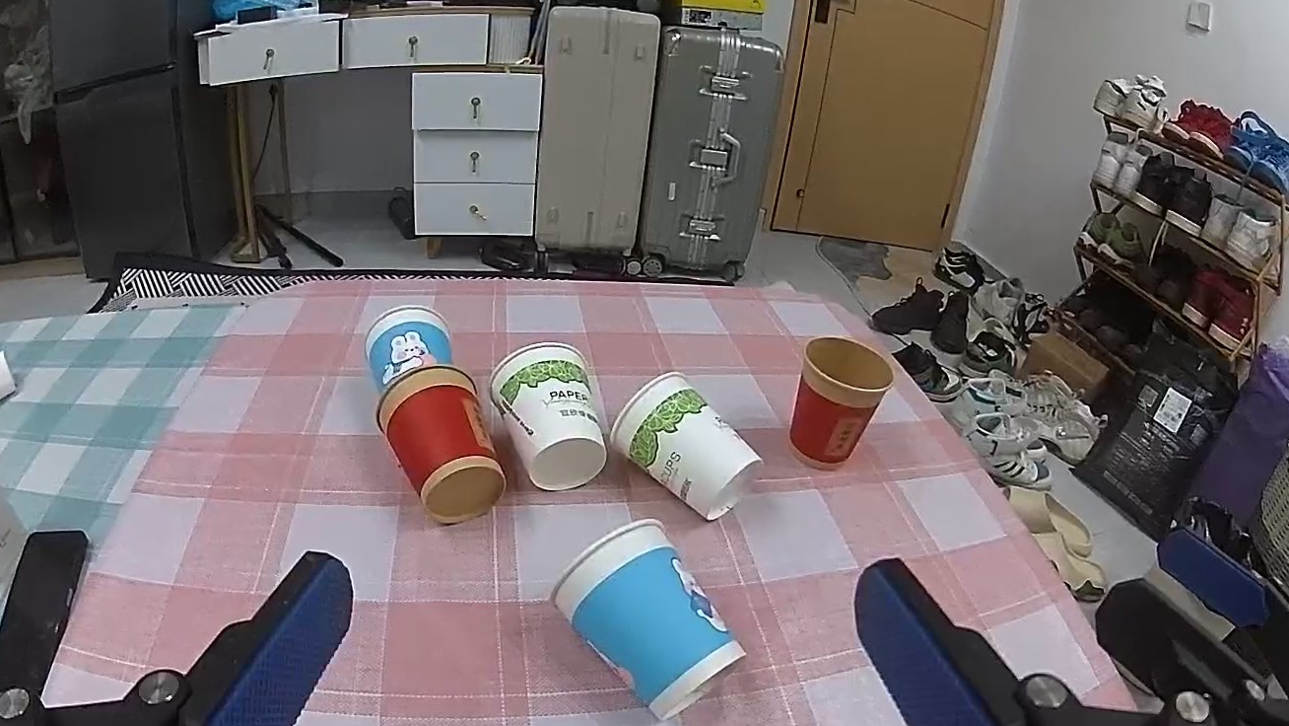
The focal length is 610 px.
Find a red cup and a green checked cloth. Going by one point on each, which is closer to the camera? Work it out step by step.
Red cup: pixel (429, 416), depth: about 37.7 cm
Green checked cloth: pixel (101, 385), depth: about 59.3 cm
Depths: 37.7 < 59.3
Closer to the camera: red cup
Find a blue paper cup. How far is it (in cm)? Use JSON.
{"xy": [626, 594], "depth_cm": 27.7}
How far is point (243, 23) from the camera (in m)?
1.336
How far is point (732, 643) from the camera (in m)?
0.269
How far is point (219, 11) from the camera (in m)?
1.406
